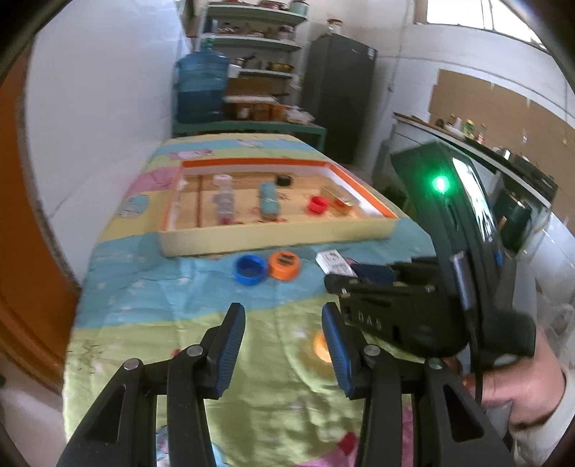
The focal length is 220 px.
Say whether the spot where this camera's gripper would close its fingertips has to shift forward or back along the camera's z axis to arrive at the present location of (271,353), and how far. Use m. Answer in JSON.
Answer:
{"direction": "forward", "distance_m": 0.020}

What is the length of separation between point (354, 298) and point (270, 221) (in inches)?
6.92

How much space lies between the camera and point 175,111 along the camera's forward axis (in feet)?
2.678

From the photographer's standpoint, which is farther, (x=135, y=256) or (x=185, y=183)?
(x=185, y=183)

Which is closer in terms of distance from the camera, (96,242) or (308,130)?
(96,242)

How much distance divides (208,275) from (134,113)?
1.374 feet

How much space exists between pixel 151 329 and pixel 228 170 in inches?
12.66

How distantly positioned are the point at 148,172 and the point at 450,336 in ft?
1.692

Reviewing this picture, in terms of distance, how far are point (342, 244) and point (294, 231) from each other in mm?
68

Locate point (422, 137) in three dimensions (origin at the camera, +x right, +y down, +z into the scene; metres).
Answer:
(0.869, -0.717, 1.058)

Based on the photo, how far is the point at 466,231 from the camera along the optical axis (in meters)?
0.067

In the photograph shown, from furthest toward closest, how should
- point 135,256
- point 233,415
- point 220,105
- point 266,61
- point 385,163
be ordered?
point 266,61 → point 385,163 → point 220,105 → point 135,256 → point 233,415

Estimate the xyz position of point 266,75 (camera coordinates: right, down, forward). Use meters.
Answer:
(-0.186, -1.741, 1.677)

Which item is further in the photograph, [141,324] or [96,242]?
[96,242]

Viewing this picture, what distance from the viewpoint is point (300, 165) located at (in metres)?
0.423

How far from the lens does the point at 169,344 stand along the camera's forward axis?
0.138 metres

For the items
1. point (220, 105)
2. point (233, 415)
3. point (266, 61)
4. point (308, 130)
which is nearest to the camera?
point (233, 415)

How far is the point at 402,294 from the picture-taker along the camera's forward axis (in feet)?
0.369

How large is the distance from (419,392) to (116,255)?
28.1cm

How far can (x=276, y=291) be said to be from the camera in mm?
198

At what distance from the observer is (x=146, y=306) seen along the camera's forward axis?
15.8 centimetres

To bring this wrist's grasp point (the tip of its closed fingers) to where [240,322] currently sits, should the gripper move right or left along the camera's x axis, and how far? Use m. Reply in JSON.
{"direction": "left", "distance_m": 0.024}

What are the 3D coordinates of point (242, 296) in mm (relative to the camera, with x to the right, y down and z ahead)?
(-37, 39, 187)

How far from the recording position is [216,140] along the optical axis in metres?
0.620

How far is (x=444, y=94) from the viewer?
111.8 centimetres

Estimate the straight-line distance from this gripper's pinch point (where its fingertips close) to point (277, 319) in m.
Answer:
0.049

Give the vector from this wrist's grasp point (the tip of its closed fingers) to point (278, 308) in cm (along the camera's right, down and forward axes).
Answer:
(-0.5, 1.4, 5.2)
